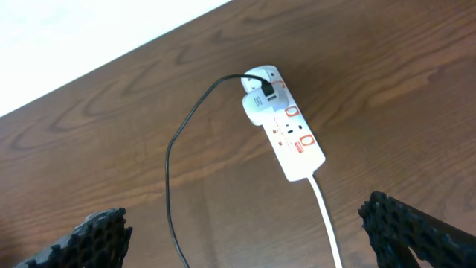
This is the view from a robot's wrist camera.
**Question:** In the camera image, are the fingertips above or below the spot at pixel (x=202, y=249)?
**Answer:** Above.

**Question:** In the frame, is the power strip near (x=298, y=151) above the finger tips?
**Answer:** Yes.

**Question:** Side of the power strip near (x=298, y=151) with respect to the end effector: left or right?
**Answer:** Right.

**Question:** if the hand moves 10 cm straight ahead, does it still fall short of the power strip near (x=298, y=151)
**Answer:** Yes.

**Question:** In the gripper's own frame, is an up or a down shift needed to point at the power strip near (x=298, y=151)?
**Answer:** Down.

